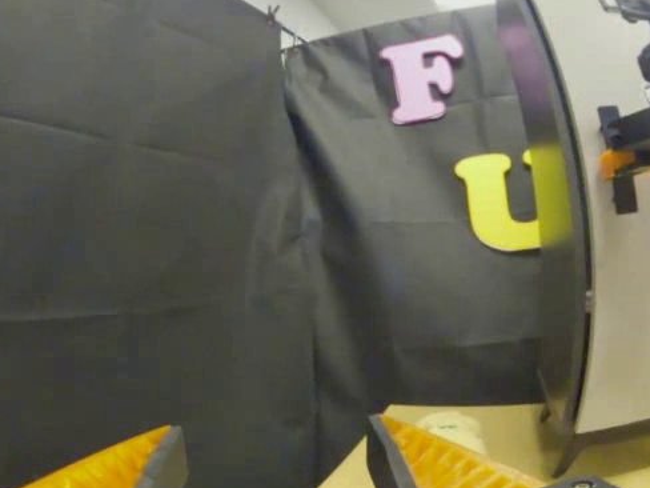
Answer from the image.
(1) Identify whichever of point column 316, row 107 and point column 486, row 139 lies farther from the camera.
Solution: Of the pair point column 316, row 107 and point column 486, row 139, the one farther out is point column 316, row 107.
(2) Point column 358, row 55 or point column 253, row 331: which one is farther away from the camera?
Solution: Comparing how far point column 358, row 55 and point column 253, row 331 are from the camera, the farther is point column 358, row 55.
(3) What distance separates point column 438, row 394 from the camera?
Solution: From where the picture was taken, point column 438, row 394 is about 44.6 in away.
(4) Say which is nearer to the lens: point column 268, row 288 or point column 181, row 359.
Solution: Between point column 268, row 288 and point column 181, row 359, the lens is nearest to point column 181, row 359.
